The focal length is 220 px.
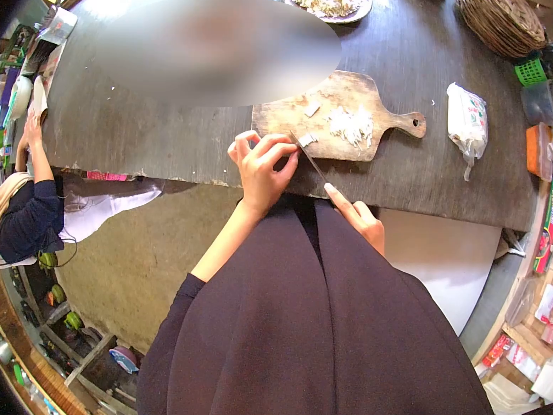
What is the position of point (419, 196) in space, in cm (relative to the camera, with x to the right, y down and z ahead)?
(27.7, -2.0, 36.1)

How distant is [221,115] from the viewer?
356 millimetres

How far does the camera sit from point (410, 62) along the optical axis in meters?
0.309

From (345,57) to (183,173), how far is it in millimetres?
366

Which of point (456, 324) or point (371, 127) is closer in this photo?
point (371, 127)

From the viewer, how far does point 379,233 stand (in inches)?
11.99

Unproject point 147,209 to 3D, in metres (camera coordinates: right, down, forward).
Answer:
(-0.966, 0.014, 1.440)

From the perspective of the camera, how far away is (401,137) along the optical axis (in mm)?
342

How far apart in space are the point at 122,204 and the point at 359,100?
1126mm

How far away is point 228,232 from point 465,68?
25.74 inches

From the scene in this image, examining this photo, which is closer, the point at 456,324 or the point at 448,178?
the point at 448,178

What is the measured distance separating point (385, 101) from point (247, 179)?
11.23 inches

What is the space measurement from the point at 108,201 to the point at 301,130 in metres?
0.951

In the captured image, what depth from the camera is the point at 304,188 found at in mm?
372

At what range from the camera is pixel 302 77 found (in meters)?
0.324

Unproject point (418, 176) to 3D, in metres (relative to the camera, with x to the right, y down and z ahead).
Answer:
(0.270, -0.059, 0.354)

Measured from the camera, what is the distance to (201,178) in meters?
0.381

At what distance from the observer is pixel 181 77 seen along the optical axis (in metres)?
0.338

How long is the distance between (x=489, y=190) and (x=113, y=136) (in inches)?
34.91

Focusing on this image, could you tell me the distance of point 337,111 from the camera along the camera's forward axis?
331 millimetres
